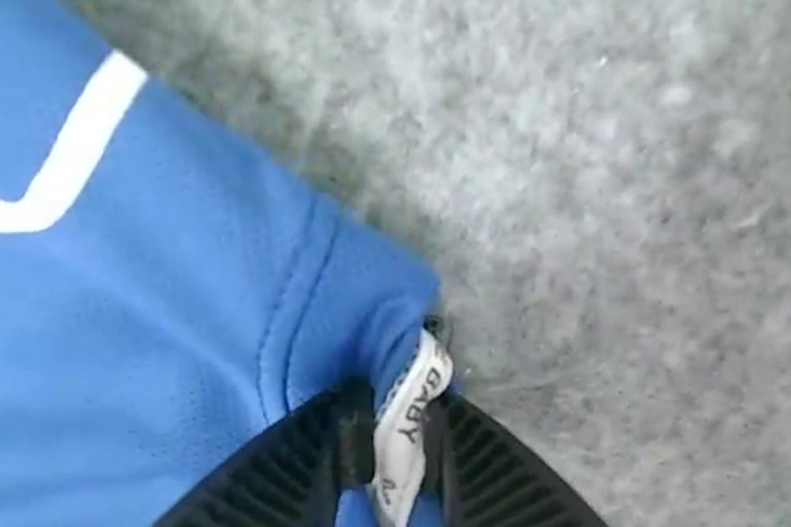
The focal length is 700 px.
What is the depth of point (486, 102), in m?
0.116
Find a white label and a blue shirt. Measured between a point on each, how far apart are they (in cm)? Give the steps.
White label: pixel (412, 378), depth ≈ 12.1 cm
Blue shirt: pixel (115, 378), depth ≈ 12.3 cm
Difference across the image ≈ 5.2 cm
Depth difference = 12.3 − 12.1 = 0.2 cm
Distance = √(difference across the image² + depth difference²) = √(5.2² + 0.2²) = 5.2 cm
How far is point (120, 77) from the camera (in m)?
0.108
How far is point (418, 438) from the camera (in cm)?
12.5
